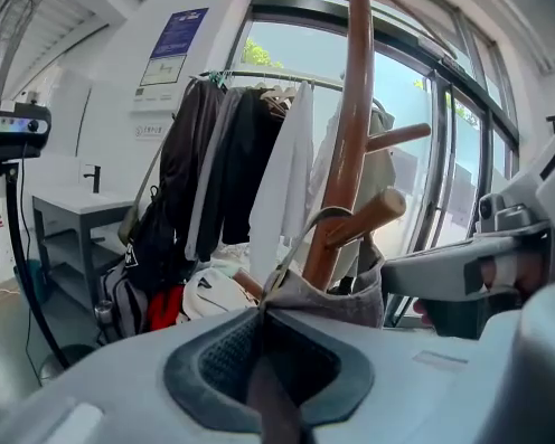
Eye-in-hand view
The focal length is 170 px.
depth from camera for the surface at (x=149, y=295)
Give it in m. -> It's about 0.696 metres away.
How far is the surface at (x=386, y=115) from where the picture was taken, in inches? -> Looks like 21.6 inches.
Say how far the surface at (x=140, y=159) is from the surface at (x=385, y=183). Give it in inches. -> About 47.8 inches.
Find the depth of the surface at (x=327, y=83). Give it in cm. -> The surface at (x=327, y=83) sits about 65.8 centimetres away.
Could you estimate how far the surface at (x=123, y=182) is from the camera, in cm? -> Roughly 80.0 centimetres.
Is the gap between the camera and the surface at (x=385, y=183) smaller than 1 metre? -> yep
